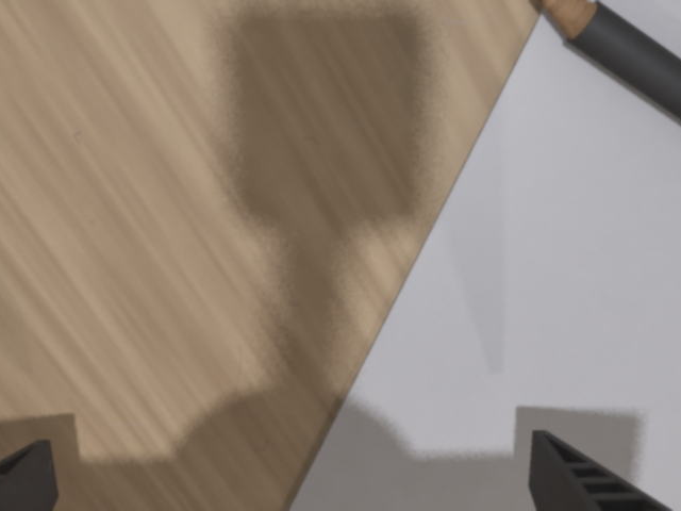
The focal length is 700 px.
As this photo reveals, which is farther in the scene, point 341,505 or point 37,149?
point 341,505

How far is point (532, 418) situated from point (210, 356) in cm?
7.6

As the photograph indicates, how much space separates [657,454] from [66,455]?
0.14 meters

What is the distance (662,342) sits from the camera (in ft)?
0.52

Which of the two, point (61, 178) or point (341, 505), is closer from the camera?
point (61, 178)

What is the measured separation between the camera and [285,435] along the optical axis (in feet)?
0.54

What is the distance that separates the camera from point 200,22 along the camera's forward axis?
14.1cm

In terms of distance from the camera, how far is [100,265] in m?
0.15

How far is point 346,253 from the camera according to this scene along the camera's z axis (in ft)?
0.51

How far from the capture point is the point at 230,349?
16.0 centimetres

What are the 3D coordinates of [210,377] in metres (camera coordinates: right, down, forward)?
(-0.030, 0.028, 0.161)

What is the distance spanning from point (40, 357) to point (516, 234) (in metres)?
0.11

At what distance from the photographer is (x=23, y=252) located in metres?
0.15

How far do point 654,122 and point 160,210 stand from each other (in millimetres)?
106

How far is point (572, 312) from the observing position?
0.16m

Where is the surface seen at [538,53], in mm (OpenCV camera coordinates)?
(40, -41, 141)

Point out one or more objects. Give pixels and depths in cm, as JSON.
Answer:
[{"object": "pen", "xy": [676, 86], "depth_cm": 13.5}]

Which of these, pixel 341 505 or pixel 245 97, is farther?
pixel 341 505
